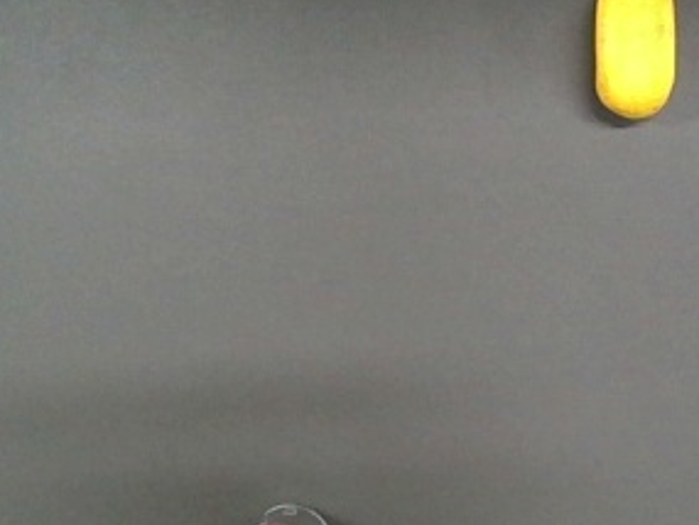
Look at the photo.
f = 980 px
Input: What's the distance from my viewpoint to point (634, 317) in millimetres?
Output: roughly 565 millimetres
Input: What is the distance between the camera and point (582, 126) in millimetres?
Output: roughly 552 millimetres
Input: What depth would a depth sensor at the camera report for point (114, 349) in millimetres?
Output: roughly 622 millimetres
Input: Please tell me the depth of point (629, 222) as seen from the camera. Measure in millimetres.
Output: roughly 556 millimetres
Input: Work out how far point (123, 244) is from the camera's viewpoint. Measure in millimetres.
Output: roughly 609 millimetres
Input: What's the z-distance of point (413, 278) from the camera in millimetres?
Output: roughly 584 millimetres
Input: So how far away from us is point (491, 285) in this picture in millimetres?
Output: roughly 576 millimetres
